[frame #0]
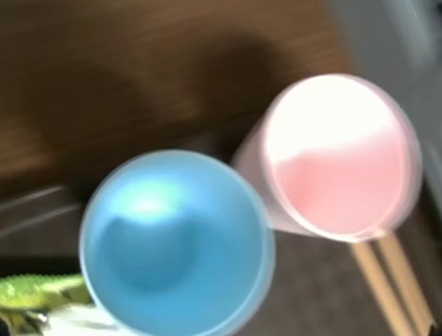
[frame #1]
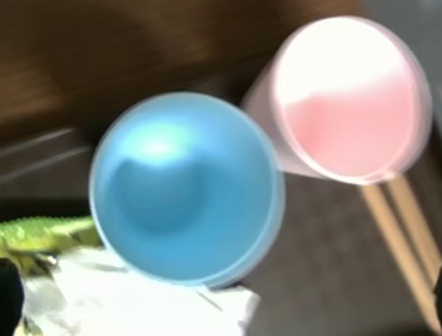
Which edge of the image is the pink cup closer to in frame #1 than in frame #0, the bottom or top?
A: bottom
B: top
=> B
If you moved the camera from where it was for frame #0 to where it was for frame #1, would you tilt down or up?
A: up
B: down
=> B
